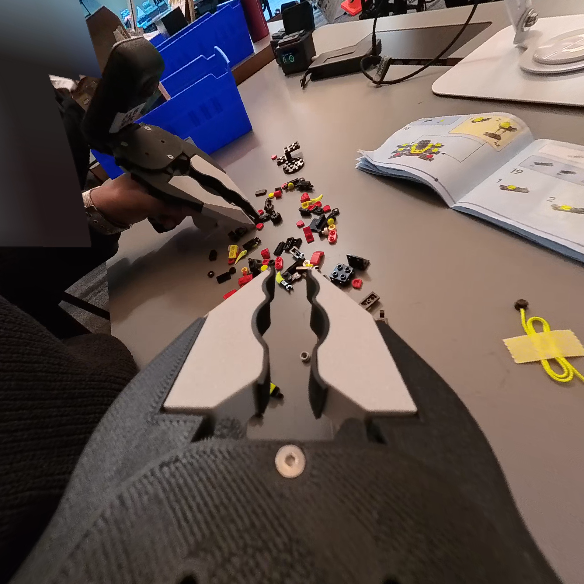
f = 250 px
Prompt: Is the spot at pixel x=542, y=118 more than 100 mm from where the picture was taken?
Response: yes

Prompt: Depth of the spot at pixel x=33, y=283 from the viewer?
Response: 319 mm

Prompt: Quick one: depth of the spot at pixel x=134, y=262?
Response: 373 mm

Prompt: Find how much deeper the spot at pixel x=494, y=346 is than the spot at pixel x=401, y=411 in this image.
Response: 92 mm

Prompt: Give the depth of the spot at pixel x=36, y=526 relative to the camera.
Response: 135 mm

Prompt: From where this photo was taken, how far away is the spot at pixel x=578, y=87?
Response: 234 mm

